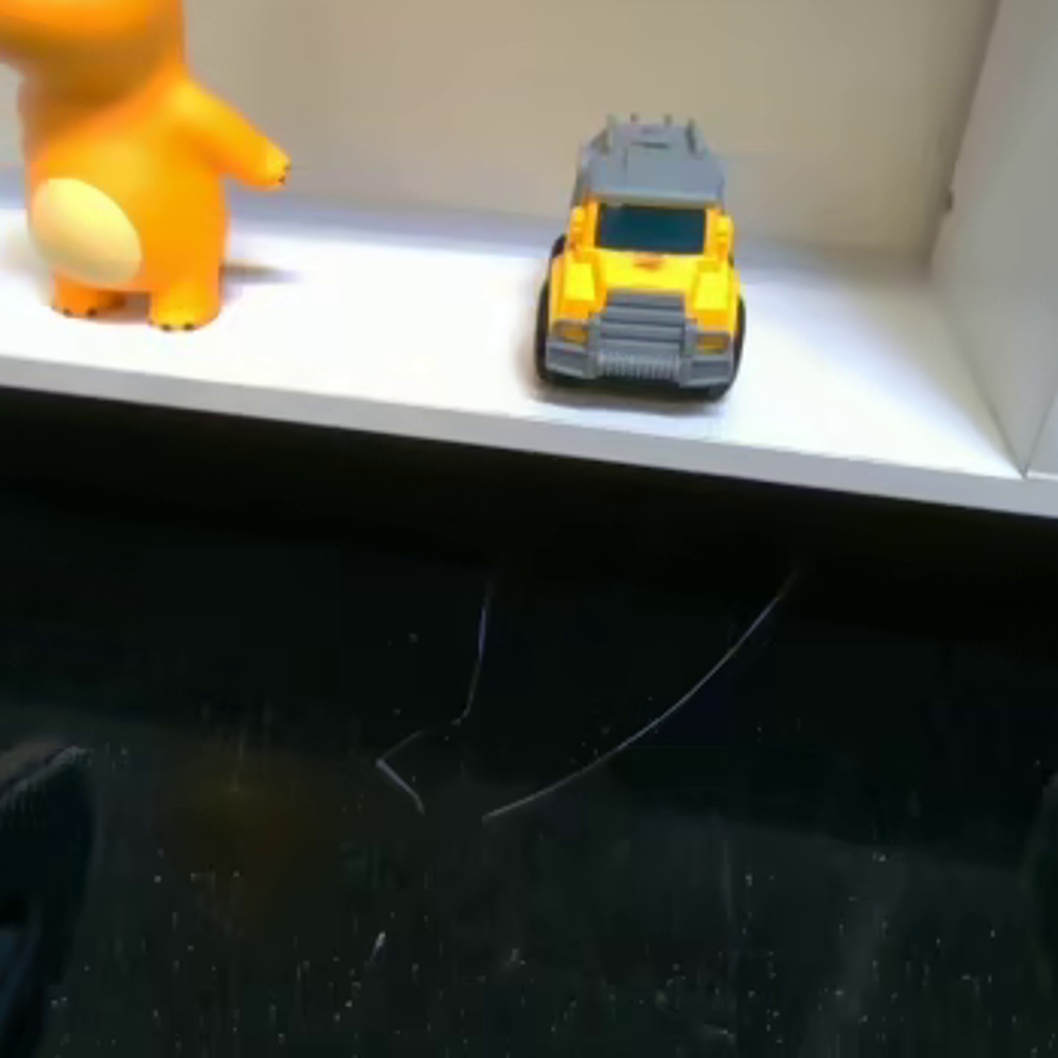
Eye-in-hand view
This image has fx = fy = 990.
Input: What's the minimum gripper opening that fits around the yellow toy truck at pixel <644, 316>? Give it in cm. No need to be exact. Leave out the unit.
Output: 5
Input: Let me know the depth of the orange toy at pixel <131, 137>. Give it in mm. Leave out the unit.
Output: 309
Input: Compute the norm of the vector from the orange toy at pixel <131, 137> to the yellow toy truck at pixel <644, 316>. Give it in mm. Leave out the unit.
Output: 172
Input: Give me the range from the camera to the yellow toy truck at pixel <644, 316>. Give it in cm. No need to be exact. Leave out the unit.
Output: 28
